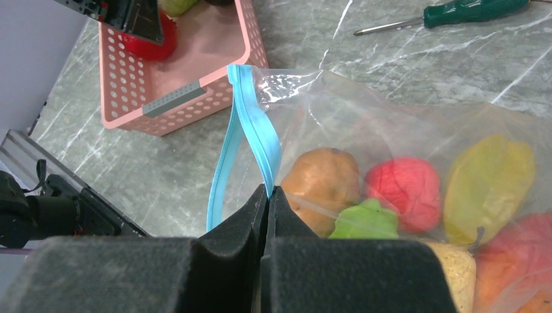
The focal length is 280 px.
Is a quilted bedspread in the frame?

No.

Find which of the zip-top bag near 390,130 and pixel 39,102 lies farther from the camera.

Pixel 39,102.

